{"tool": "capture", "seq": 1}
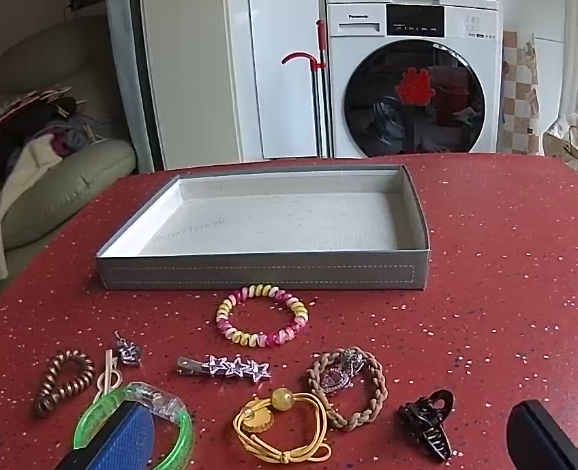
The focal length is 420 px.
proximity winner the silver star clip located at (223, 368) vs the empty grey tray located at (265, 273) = silver star clip
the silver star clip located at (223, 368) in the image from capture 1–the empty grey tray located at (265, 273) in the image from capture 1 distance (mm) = 97
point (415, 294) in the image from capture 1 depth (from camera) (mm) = 318
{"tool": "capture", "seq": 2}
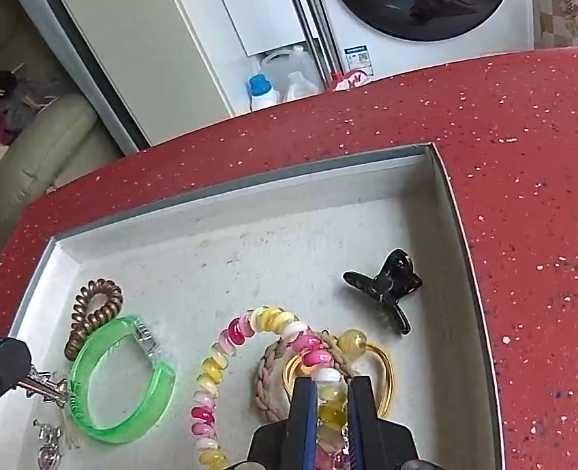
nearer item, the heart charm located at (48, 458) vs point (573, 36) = heart charm located at (48, 458)
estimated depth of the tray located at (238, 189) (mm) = 255
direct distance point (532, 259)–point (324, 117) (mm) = 207
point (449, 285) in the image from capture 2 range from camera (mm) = 188
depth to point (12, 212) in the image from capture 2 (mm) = 795
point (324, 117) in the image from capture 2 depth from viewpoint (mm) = 337
